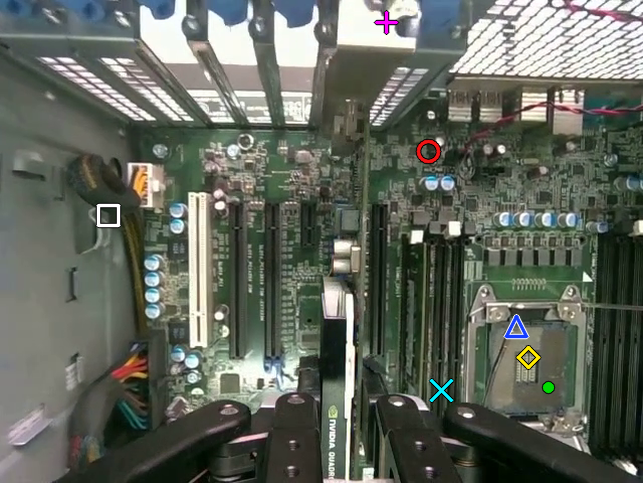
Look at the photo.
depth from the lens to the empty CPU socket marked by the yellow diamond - 24.3 centimeters
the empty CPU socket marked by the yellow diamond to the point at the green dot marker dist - 2.4 centimeters
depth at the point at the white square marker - 19.7 centimeters
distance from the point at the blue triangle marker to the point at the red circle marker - 11.9 centimeters
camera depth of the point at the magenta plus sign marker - 10.7 centimeters
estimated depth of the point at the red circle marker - 23.4 centimeters
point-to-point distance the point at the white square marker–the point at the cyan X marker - 21.2 centimeters
